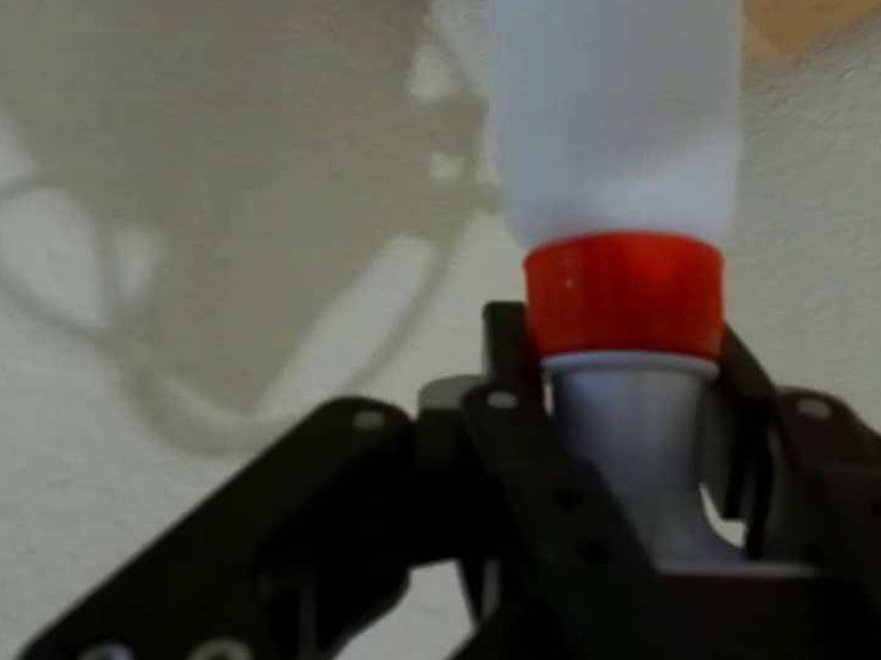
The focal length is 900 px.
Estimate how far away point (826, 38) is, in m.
0.69
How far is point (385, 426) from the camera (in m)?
0.12
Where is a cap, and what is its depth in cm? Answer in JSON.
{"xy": [622, 285], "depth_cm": 14.3}
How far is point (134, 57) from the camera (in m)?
0.41
